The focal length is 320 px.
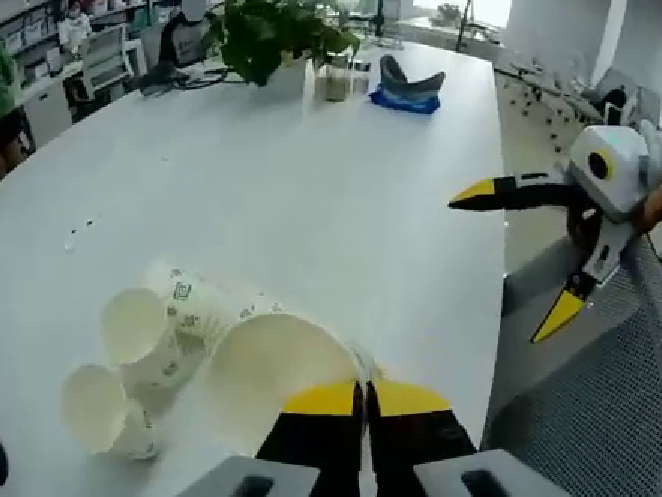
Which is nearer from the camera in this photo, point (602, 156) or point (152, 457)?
point (602, 156)

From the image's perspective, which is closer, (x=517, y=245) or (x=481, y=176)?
(x=481, y=176)

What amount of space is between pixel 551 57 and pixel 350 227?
5.483 m

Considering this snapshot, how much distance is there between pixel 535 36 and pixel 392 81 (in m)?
5.035

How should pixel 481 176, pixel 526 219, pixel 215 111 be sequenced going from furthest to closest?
pixel 526 219 → pixel 215 111 → pixel 481 176

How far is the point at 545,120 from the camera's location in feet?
9.658

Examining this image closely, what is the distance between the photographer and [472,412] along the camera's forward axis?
9.87 inches

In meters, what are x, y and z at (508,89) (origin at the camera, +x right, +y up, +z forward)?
(2.589, 2.347, 3.721)

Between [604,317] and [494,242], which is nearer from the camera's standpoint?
[604,317]

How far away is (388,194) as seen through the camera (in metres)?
0.477

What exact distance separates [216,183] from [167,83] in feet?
2.145

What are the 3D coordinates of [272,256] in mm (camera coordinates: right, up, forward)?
(-72, -9, 384)

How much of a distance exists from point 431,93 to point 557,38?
5.080 m

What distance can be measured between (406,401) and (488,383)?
0.240 metres

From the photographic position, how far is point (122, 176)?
1.654ft

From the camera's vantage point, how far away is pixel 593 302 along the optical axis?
235 mm

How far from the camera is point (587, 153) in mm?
189

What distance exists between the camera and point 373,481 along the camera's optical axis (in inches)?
8.32

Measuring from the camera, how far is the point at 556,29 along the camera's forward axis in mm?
3137

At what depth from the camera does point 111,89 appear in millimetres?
2103

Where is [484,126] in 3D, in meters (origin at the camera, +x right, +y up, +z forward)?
(0.387, 0.309, 0.697)

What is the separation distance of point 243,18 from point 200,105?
0.275 metres

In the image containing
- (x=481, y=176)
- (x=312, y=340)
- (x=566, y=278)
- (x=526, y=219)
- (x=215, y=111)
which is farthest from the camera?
(x=526, y=219)
